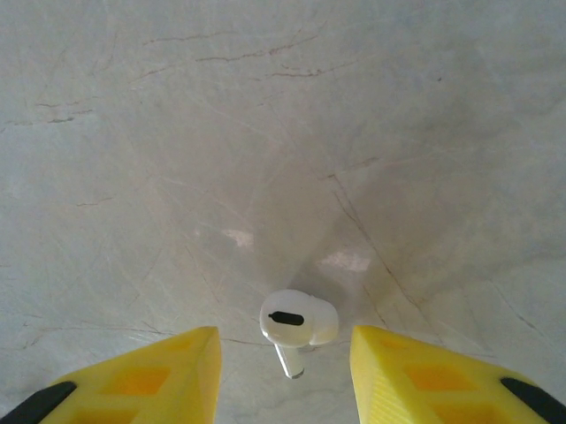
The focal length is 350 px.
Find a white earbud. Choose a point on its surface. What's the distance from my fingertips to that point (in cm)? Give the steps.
Where the fingertips would meet: at (284, 344), depth ≈ 9.3 cm
White earbud: at (298, 321), depth ≈ 9.1 cm
Forward = object depth − fingertip depth = 9.1 − 9.3 = -0.2 cm
Right of the fingertips ≈ 0.4 cm
Down from the fingertips ≈ -0.6 cm
Distance = √(forward² + right² + down²) = √((-0.2)² + 0.4² + (-0.6)²) = 0.7 cm
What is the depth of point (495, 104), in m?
0.068
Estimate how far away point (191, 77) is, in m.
0.084
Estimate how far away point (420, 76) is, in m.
0.069
